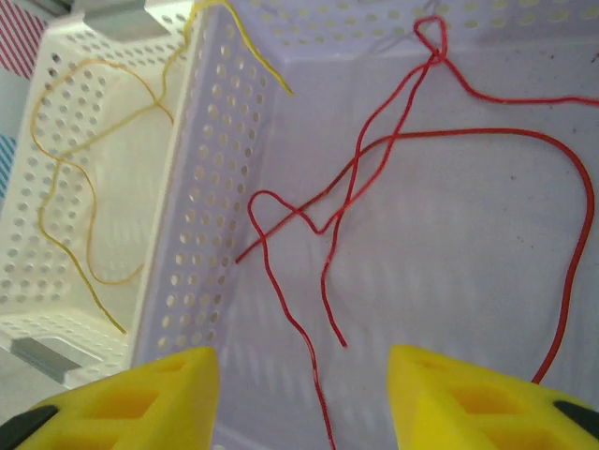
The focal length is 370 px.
### To grab the white basket near (47,304), do I steer left or right?
left

### How far forward is the white basket near (47,304), measured from the fingertips along where the gripper points in centimeters?
approximately 23.5 cm

